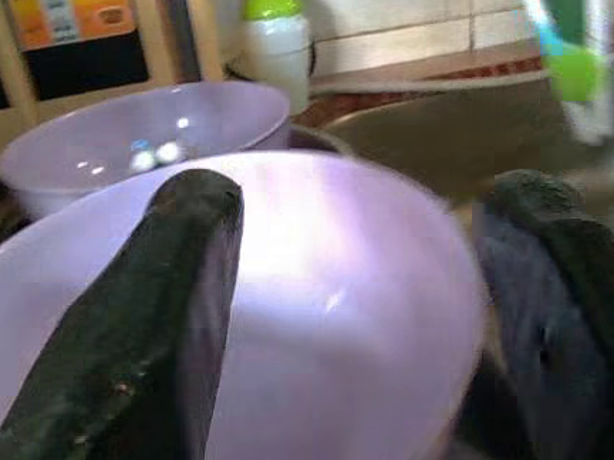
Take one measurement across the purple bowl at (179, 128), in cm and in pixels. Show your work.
Real size: about 14.4 cm
Edges: (2, 180), (286, 98)
Apparent size = sqrt((286 - 2)^2 + (180 - 98)^2) = 296 px
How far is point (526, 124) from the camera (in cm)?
55.4
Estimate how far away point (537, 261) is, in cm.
7.8
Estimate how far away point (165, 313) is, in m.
0.062
